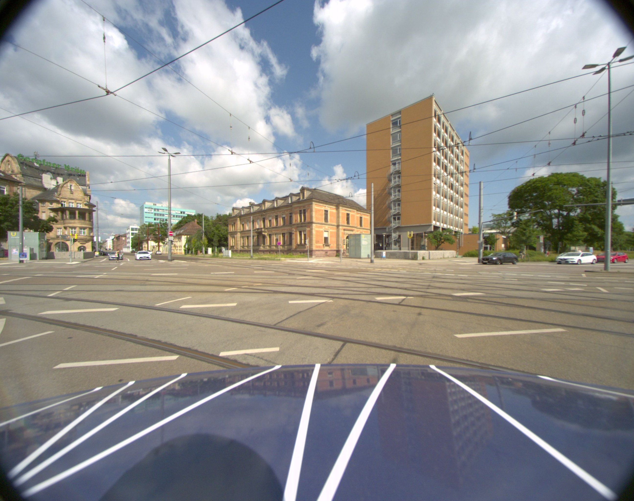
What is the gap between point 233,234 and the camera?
64.1 m

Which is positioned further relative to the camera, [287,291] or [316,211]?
[316,211]

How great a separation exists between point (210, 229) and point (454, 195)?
250ft

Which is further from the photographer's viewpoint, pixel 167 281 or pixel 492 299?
pixel 167 281

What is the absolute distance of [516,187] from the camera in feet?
203

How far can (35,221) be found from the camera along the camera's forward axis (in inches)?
1709

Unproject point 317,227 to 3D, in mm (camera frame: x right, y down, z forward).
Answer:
(-67, -4734, 42083)

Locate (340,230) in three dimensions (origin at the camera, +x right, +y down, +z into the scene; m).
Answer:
(4.49, -4.60, 45.84)

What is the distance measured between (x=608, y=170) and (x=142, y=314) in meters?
27.0

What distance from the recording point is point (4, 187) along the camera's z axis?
4376 cm

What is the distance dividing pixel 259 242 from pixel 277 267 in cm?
3857

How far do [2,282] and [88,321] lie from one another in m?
12.6

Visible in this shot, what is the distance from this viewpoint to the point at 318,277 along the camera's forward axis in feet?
41.1

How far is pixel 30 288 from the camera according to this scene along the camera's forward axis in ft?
32.3

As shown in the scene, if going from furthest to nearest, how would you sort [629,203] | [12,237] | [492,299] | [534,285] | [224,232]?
1. [224,232]
2. [12,237]
3. [629,203]
4. [534,285]
5. [492,299]

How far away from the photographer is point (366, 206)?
64907mm

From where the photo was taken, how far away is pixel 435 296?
8581 mm

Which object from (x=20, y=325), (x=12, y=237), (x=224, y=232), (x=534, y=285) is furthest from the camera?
(x=224, y=232)

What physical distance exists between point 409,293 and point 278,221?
44.8 m

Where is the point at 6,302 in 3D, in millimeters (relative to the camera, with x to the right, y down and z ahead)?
(-10110, 1615, 7215)

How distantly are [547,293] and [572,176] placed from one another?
7024 cm

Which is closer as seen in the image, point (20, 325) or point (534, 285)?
point (20, 325)

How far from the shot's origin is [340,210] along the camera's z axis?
1799 inches
